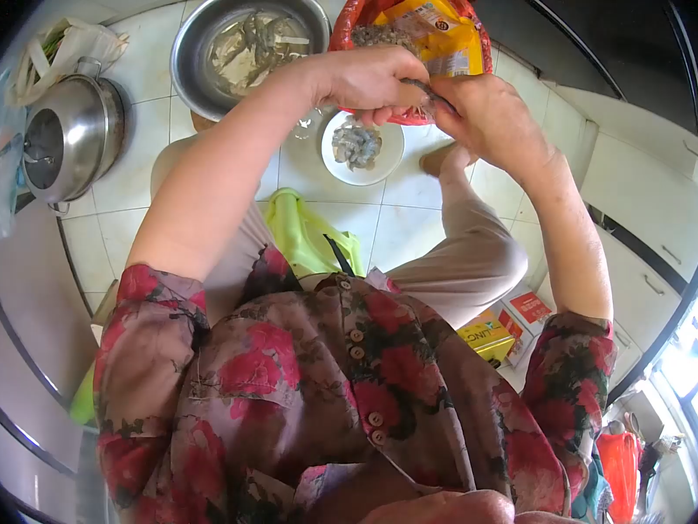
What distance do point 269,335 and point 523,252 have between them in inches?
17.86

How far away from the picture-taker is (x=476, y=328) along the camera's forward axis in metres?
0.787

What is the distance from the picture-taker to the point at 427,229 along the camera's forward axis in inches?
33.74

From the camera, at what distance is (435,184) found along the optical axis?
2.497 feet

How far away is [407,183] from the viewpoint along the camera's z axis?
746 millimetres

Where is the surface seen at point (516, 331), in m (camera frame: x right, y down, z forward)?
(0.687, 0.282, 0.925)

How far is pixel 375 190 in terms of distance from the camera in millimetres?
731

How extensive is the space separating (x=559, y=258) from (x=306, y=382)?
0.261m

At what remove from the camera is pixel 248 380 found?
0.166 metres

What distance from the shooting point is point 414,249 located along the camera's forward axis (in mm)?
891

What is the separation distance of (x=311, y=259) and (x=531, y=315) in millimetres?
942

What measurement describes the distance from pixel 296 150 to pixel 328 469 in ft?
2.237

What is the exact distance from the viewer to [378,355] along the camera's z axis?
0.235 meters

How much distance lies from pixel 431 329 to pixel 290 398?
16.0 cm

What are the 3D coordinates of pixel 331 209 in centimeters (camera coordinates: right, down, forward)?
(-4.9, -14.7, 73.8)

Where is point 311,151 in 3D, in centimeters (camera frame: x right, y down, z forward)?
(-9.8, -28.8, 65.6)

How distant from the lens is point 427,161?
0.709 metres

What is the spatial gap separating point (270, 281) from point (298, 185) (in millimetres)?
406
